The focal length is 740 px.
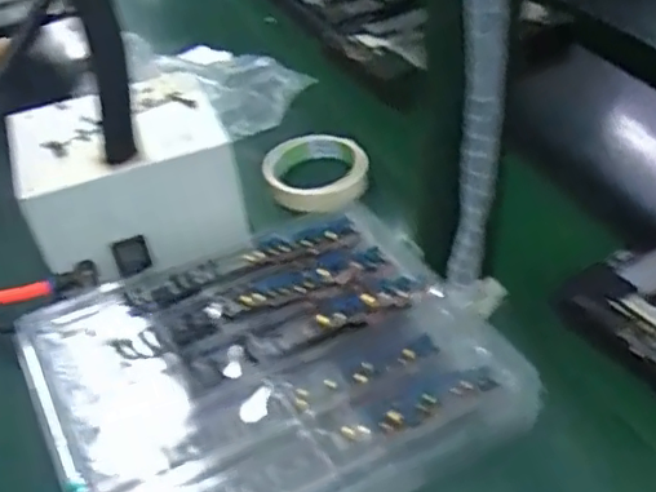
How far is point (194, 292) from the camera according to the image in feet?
1.700

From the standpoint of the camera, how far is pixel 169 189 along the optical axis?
578mm

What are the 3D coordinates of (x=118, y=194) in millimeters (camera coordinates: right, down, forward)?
(-159, -39, 561)

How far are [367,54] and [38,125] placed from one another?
381 mm

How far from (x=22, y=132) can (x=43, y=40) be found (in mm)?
352

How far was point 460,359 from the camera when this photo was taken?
1.564ft

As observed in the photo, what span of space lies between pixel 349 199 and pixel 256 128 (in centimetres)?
15.5

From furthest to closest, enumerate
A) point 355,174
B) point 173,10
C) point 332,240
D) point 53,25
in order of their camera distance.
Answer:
point 173,10 → point 53,25 → point 355,174 → point 332,240

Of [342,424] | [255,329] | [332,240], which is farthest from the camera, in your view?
[332,240]

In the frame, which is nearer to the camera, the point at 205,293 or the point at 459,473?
the point at 459,473

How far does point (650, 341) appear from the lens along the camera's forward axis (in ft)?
1.613

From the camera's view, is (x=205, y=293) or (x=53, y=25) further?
(x=53, y=25)

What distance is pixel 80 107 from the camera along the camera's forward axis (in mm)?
609

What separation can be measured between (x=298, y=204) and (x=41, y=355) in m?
0.264

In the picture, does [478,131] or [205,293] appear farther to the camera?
[205,293]

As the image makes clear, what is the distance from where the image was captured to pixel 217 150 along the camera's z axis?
0.563m

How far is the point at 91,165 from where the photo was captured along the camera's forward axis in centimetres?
54.7

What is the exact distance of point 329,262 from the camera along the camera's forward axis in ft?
1.783

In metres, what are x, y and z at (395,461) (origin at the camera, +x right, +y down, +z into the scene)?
(0.039, 0.124, 0.422)

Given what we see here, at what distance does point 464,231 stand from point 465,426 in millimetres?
131

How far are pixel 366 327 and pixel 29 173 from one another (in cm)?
26.9

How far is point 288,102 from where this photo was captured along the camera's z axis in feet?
2.504

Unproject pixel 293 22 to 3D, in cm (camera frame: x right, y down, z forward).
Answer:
(-4.6, -29.2, 98.7)
